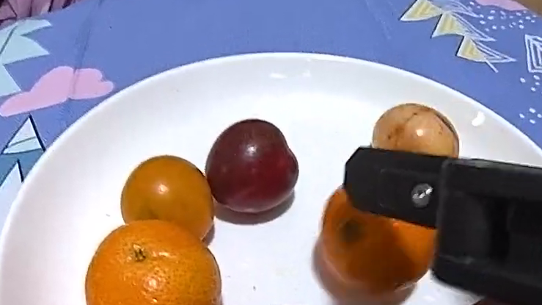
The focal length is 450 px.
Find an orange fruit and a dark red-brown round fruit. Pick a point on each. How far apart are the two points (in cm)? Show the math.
Orange fruit: pixel (153, 276), depth ≈ 13.0 cm
Dark red-brown round fruit: pixel (251, 167), depth ≈ 17.9 cm
Difference in the image plane ≈ 4.4 cm
Depth difference = 17.9 - 13.0 = 4.9 cm
Total distance = √(difference in the image plane² + depth difference²) = √(4.4² + 4.9²) = 6.6 cm
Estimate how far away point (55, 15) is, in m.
0.344
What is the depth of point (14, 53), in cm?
30.0
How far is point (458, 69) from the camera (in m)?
0.335
